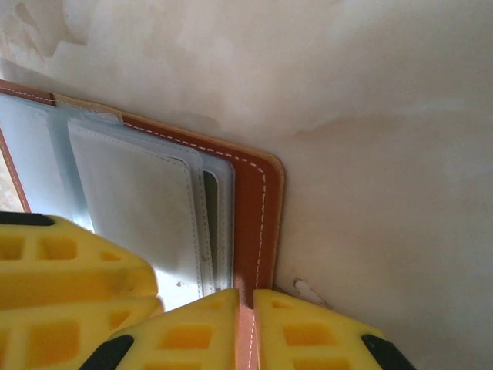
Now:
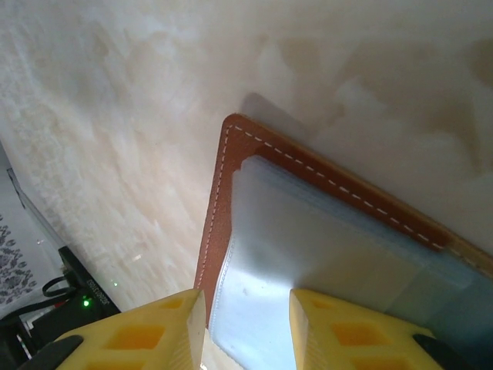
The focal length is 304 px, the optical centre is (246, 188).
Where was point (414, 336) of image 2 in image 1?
on the gripper
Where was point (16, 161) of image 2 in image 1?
out of view
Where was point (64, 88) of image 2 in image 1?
out of view
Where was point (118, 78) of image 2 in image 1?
out of view
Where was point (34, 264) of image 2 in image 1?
out of view
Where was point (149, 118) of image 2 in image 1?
out of view
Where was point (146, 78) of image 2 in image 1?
out of view
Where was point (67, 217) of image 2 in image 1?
out of view
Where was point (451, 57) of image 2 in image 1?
[15, 16]
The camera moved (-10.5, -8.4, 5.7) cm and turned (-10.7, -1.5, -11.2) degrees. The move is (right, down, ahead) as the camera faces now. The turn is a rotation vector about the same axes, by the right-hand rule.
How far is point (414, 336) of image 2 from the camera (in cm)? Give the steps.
In image 1: it moves with the camera, so can't triangulate
Depth ≈ 6.2 cm
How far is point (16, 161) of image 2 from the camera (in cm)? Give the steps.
In image 1: out of view, so can't triangulate
Depth ≈ 39.9 cm
